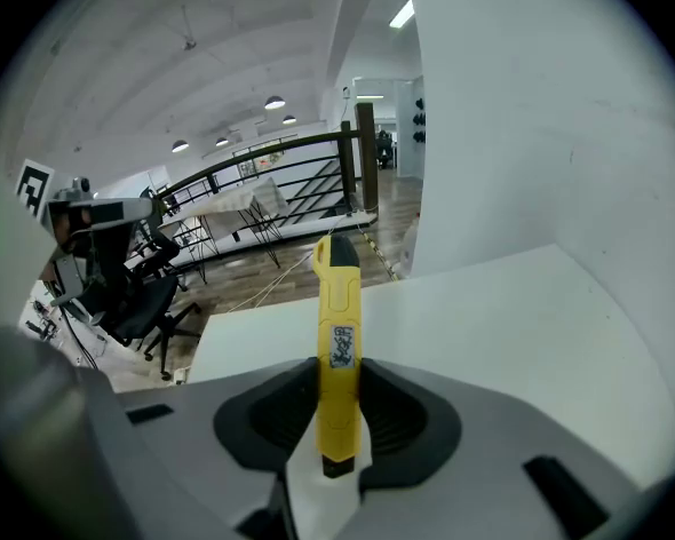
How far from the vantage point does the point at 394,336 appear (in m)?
0.15

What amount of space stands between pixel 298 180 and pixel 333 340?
2.08m

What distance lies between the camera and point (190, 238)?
82.81 inches

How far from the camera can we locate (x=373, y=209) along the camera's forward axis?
6.621ft

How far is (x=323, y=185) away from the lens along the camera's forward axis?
6.730 ft

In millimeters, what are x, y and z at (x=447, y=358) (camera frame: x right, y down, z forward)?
(96, 77, 124)

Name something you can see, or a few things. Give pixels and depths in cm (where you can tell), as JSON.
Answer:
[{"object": "flat white rectangular table", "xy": [518, 314]}, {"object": "slim yellow plastic utility knife", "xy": [339, 349], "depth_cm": 9.8}]

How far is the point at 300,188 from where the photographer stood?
2019 millimetres

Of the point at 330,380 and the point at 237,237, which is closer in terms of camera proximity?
the point at 330,380

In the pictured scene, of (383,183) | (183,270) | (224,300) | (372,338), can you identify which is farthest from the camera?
(383,183)

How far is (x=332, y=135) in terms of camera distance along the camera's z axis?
144.8cm

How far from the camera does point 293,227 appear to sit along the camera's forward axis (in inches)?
84.24

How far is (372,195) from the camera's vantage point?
74.49 inches

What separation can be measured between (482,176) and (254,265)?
6.303 feet

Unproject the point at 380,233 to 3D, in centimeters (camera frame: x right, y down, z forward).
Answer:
(47.9, -40.5, 188.0)

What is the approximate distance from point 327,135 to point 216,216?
140.5 cm

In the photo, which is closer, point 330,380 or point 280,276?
point 330,380

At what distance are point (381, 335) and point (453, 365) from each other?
0.229ft
